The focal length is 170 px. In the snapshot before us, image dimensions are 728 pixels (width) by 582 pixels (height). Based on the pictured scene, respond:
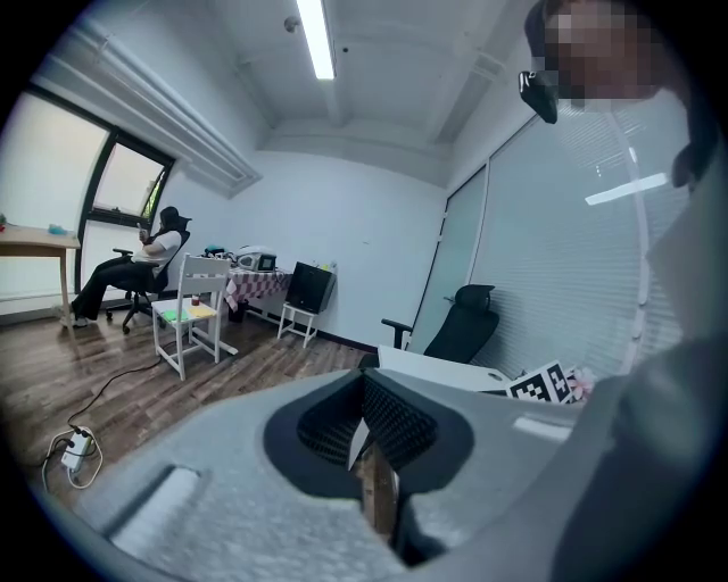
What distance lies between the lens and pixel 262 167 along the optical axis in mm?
2242

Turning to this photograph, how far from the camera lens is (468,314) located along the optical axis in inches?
37.75

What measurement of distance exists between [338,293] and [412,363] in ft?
5.88

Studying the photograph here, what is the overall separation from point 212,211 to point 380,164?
8.878 feet

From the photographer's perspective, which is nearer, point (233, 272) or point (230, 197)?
point (233, 272)

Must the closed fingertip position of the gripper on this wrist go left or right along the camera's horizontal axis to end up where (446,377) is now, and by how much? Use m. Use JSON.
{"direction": "right", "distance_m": 0.278}

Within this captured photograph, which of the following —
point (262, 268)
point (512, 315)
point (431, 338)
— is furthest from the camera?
point (431, 338)

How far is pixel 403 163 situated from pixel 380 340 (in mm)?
2633

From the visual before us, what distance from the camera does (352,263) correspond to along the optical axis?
225.4cm

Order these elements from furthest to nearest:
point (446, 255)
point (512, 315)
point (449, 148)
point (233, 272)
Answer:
point (449, 148) > point (446, 255) > point (233, 272) > point (512, 315)

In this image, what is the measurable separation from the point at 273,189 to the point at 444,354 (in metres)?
2.94

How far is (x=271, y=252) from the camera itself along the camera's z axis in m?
1.55

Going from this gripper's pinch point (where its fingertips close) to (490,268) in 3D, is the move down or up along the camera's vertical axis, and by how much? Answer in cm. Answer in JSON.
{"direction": "up", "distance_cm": 16.0}

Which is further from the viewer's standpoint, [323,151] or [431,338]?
[323,151]

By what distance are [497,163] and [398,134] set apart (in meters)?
1.89

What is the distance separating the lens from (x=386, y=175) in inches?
85.51

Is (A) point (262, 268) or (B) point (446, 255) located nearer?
(A) point (262, 268)

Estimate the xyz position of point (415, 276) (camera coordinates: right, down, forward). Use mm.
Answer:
(725, -104, 2220)

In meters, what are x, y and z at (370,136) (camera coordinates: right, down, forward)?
(0.142, -2.360, 2.230)

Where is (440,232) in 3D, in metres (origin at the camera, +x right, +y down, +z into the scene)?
(1.086, -0.715, 2.168)

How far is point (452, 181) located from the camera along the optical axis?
202.5 cm

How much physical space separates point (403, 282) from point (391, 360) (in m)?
1.77

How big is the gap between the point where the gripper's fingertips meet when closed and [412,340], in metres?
2.25

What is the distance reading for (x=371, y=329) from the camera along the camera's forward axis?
2.30m

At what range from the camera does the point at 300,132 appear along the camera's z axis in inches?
89.46

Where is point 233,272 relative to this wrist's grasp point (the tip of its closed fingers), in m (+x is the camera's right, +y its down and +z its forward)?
(-0.959, -0.145, 0.995)

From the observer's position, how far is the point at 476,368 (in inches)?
24.23
